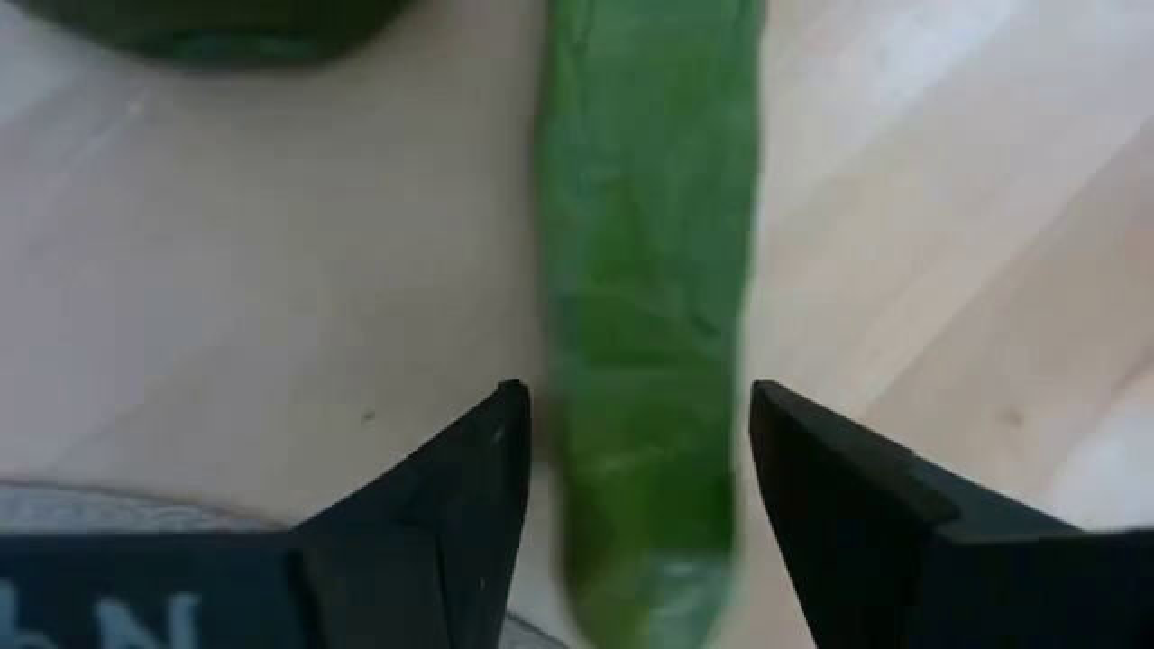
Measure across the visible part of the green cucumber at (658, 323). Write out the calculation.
Real size ≈ 3.5 cm
Edge pixels: (550, 320), (738, 326)
Apparent size = sqrt((738 - 550)^2 + (326 - 320)^2) = 188 px
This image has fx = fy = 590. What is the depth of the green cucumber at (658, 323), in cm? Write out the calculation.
Depth = focal length * real size / apparent size = 590 * 3.5 / 188 = 11.0 cm
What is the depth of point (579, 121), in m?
0.102
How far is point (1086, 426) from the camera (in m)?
0.144
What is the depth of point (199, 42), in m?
0.089
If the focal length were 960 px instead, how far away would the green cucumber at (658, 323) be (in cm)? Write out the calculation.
Depth = focal length * real size / apparent size = 960 * 3.5 / 188 = 17.9 cm
